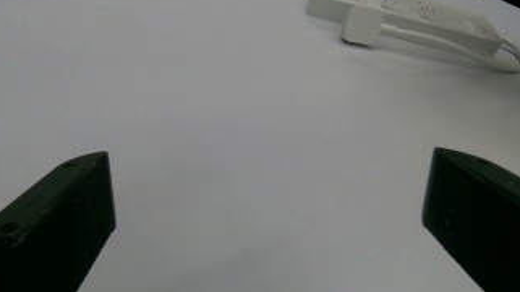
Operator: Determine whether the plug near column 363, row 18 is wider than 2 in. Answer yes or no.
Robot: No.
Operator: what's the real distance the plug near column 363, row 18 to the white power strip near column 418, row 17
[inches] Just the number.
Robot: 3.4
